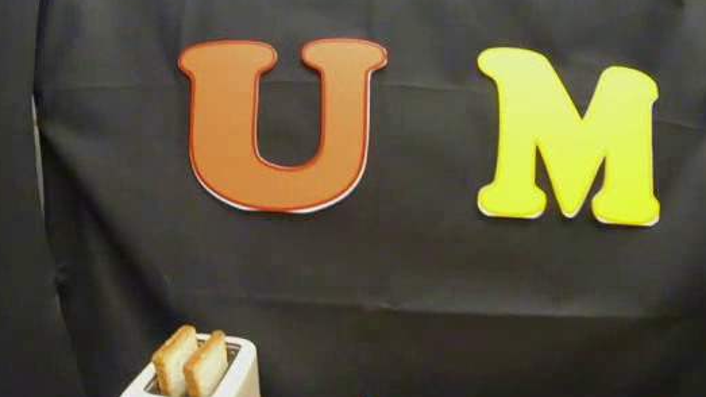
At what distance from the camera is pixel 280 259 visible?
63.1 centimetres

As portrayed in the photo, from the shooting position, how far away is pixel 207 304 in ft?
2.091

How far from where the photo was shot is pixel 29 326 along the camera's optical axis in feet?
1.798

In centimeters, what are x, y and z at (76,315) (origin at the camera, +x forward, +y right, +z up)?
(64.2, -50.2, -23.8)

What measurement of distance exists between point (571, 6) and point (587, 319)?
1.865ft

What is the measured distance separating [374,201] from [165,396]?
15.93 inches

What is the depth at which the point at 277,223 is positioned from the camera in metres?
0.627

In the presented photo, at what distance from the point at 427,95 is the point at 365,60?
10.6 centimetres

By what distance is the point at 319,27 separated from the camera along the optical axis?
0.607 metres

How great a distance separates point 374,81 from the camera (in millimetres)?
612

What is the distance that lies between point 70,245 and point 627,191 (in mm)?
940

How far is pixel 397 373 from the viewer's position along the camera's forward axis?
63.9cm

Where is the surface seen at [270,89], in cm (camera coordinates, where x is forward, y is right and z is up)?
(61.3, -11.6, 18.5)

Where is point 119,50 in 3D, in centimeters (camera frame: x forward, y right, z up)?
(59.5, -36.6, 29.0)

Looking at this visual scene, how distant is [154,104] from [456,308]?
0.588 m

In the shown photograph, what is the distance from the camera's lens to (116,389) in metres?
0.668

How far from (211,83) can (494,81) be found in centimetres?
42.4

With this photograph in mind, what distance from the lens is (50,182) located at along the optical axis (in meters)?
0.607
